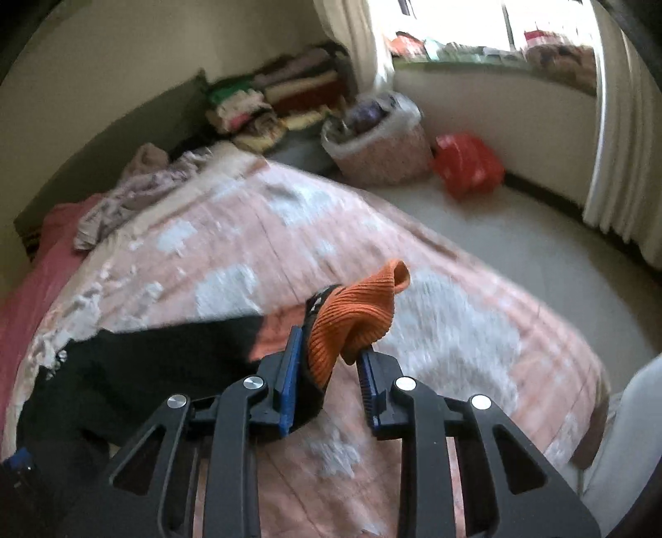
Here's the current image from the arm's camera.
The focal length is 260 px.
Seen from the camera, the laundry basket at pixel 381,141 lies at a depth of 1112 mm.
The camera depth at the red bag at pixel 468,166 is 942 mm.
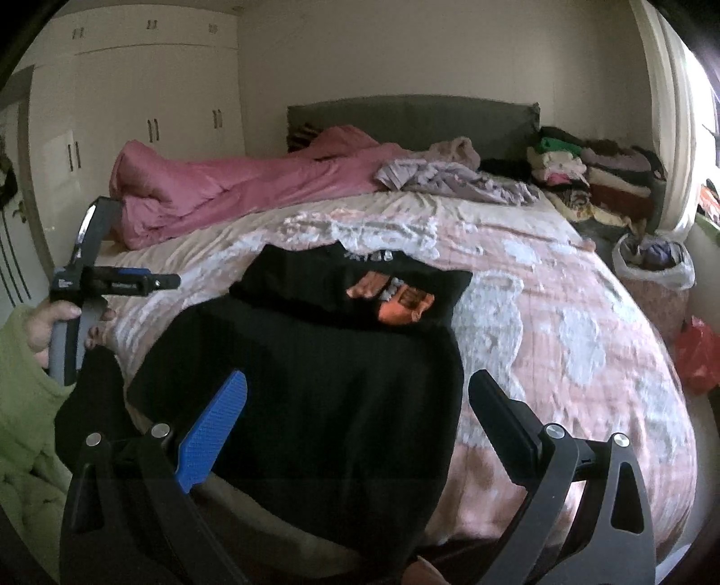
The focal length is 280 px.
Seen from the camera, the surface at 317,152 lies at a depth of 1749 mm.
The camera depth at the surface at 431,88 is 1748 mm.
